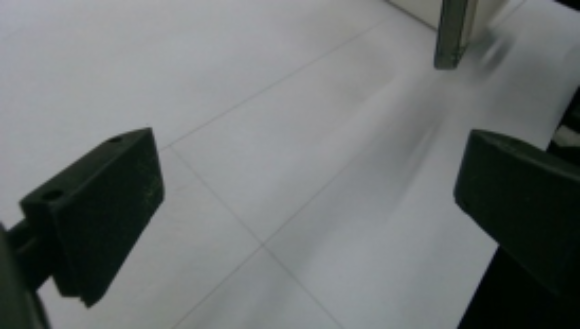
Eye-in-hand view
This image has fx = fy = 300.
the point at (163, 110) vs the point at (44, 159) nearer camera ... the point at (44, 159)
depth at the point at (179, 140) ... 20.5 cm
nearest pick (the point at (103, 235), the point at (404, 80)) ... the point at (103, 235)
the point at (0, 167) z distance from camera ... 17.5 cm
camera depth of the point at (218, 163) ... 19.9 cm
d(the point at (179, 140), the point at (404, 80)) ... 20.8 cm
